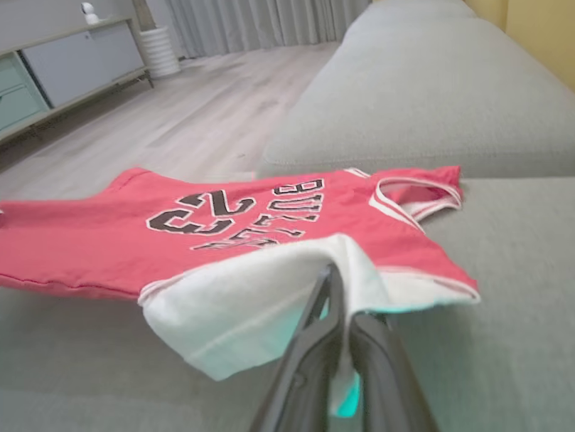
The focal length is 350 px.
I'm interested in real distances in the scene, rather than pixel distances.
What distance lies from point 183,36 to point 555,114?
3992 millimetres

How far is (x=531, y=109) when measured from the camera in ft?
1.602

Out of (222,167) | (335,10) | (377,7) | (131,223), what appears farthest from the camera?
(335,10)

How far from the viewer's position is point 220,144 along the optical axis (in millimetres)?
1674

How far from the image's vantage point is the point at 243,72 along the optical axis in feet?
9.361

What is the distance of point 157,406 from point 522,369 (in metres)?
0.201

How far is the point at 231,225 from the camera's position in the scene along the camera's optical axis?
29.3 cm

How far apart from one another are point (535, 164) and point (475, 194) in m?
0.203

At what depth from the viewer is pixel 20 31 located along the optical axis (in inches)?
95.11

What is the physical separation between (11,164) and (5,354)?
221.7 cm

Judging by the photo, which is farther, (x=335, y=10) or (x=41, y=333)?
(x=335, y=10)

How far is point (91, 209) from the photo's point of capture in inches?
13.43

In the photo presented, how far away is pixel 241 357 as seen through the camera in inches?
5.22

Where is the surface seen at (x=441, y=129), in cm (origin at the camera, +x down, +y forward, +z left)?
(-12.8, 49.6, -22.5)

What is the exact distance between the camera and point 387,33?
3.683 feet

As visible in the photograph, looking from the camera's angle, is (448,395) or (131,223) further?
(131,223)

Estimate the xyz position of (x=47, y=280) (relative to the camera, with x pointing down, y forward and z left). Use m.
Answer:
(0.039, 0.230, 0.144)

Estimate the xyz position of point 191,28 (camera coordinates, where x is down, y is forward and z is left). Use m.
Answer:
(-1.832, 3.760, 0.923)

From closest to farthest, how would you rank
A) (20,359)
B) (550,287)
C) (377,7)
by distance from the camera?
1. (550,287)
2. (20,359)
3. (377,7)

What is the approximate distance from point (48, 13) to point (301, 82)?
5.691 feet

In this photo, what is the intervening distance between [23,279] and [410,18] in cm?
146.1

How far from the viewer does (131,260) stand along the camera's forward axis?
0.846ft

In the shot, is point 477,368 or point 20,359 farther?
point 20,359
